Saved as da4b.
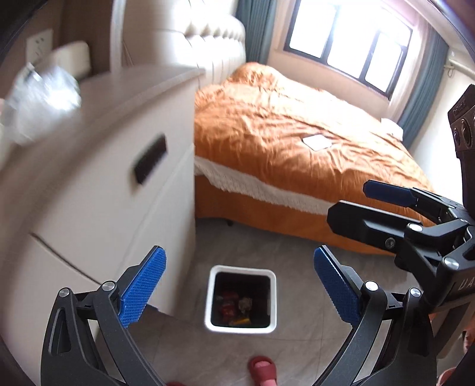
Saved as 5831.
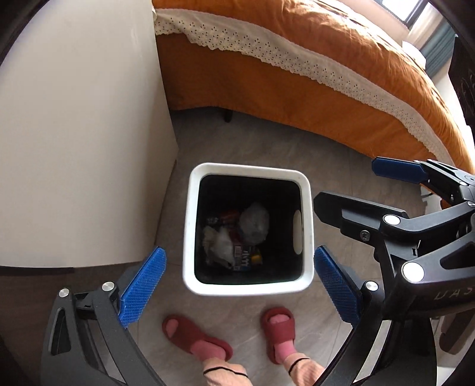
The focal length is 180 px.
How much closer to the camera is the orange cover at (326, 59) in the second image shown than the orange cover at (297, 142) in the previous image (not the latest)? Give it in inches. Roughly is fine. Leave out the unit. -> 16
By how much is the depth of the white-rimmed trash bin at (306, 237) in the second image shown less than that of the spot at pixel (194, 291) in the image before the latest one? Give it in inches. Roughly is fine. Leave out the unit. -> 17
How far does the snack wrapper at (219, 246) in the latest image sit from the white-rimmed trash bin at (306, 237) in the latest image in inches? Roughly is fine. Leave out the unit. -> 10
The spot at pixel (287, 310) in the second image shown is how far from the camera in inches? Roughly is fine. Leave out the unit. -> 19
